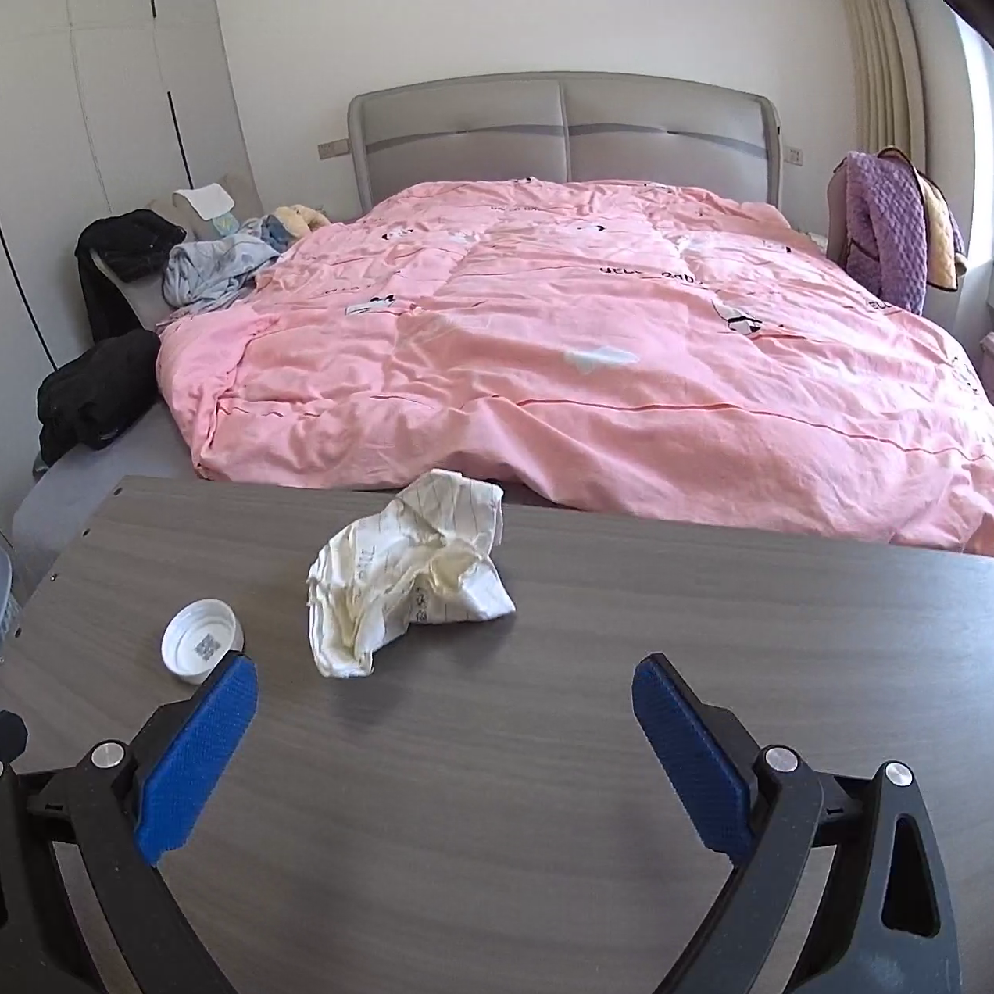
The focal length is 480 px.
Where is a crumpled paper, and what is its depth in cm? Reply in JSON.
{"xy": [407, 587], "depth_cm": 16.7}
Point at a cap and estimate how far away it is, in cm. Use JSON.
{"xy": [204, 641], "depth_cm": 19.7}
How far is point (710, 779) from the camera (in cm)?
6.6
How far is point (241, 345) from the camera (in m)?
0.683
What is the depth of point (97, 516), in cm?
28.3
